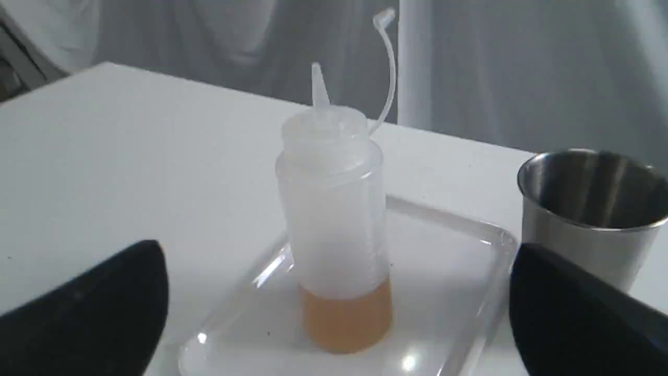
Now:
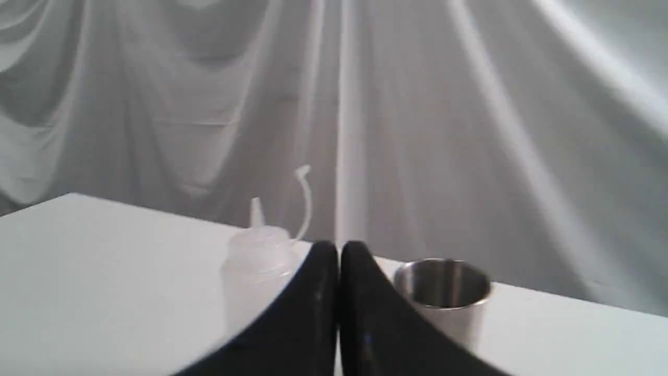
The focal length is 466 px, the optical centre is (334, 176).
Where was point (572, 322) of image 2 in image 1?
out of view
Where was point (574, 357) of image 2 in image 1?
out of view
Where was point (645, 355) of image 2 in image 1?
out of view
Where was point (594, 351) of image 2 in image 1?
out of view
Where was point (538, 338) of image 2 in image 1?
out of view
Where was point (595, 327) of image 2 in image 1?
out of view
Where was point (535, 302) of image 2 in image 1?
out of view
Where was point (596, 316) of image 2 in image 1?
out of view
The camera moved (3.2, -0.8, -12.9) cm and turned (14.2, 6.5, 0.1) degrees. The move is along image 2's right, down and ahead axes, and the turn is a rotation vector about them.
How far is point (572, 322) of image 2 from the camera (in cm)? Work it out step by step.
Match in image 1: out of view, so can't triangulate
Depth by eye: about 58.8 cm
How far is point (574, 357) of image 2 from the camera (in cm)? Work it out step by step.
Match in image 1: out of view, so can't triangulate
Depth by eye: about 52.4 cm
